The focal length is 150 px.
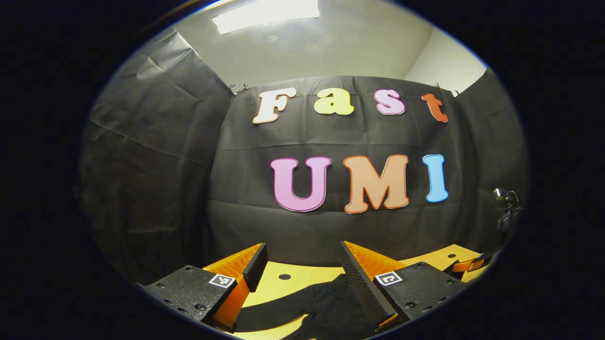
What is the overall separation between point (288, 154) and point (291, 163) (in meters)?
0.060

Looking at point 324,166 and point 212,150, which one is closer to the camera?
point 324,166

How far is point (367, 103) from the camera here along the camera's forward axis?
0.719 metres

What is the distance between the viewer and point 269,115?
0.855m

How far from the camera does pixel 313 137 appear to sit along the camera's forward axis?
29.55 inches

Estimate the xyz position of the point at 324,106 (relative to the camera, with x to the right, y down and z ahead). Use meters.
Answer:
(0.124, -0.423, 0.782)

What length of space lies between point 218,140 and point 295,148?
21.90 inches

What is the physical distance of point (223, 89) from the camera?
0.835 metres

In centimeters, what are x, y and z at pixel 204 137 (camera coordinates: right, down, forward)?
(-58.2, -22.9, 72.9)

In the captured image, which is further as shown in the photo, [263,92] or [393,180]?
[263,92]

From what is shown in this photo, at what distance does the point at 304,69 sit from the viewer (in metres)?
1.661

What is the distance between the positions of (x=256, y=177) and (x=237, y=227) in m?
0.333

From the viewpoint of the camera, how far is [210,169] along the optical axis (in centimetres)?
80.1

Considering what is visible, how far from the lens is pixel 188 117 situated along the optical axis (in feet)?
1.861

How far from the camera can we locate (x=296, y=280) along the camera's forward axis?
46.2cm

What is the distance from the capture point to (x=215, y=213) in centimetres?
73.4

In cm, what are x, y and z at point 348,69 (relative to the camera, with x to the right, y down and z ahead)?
(64.4, -162.5, 154.5)

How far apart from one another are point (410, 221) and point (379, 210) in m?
0.188

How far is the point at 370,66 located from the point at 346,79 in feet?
4.173

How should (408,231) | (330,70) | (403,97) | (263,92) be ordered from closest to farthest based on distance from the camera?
(408,231), (403,97), (263,92), (330,70)

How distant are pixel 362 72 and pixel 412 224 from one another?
216.4 centimetres

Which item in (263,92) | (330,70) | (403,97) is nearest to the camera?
(403,97)

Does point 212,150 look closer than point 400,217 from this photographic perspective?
No
